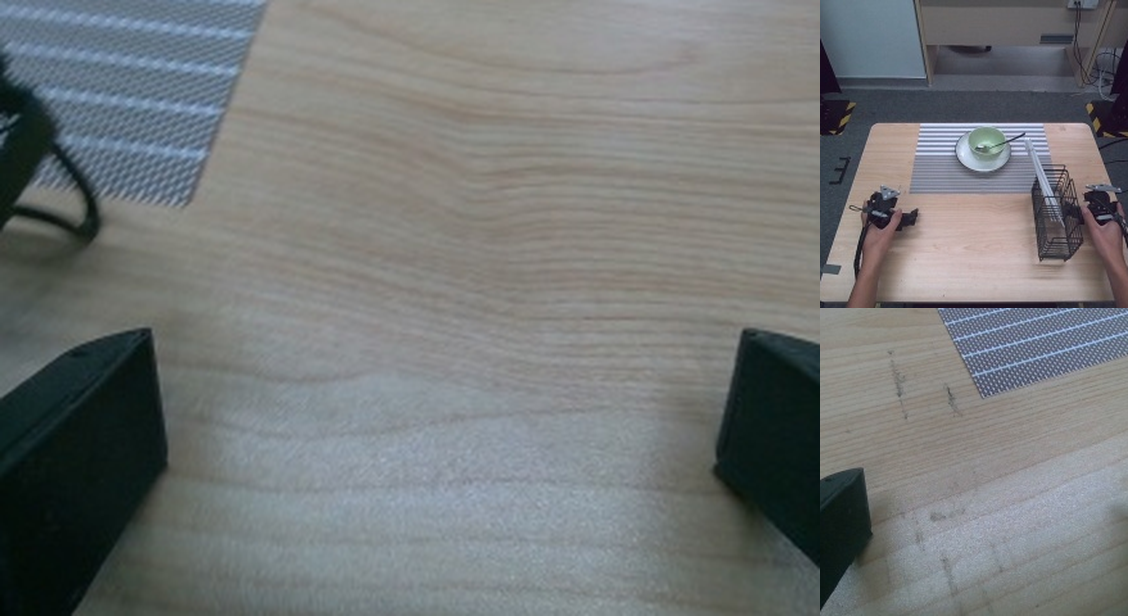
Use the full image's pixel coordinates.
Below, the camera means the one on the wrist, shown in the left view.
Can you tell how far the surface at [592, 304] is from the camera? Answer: 0.110 m from the camera.
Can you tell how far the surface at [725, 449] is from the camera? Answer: 0.095 m from the camera.
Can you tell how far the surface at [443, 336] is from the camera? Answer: 0.106 m from the camera.
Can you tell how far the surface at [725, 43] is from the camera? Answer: 0.144 m from the camera.
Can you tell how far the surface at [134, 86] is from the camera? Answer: 0.131 m from the camera.
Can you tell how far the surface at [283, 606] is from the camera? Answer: 0.086 m from the camera.
